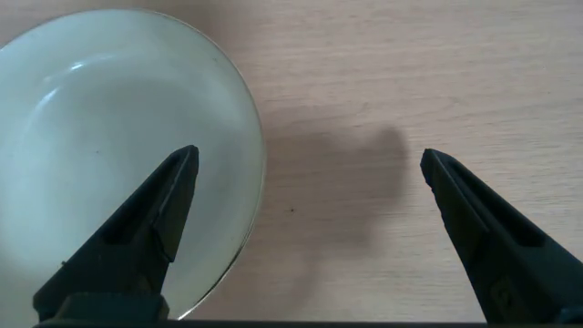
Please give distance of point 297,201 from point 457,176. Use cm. About 6.6 centimeters
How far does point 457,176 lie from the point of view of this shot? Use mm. About 104 millimeters
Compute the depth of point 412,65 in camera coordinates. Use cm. About 15.5 centimeters
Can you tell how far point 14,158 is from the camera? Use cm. About 14.3 centimeters
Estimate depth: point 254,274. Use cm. About 13.2 centimeters
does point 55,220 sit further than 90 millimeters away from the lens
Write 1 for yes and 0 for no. 1
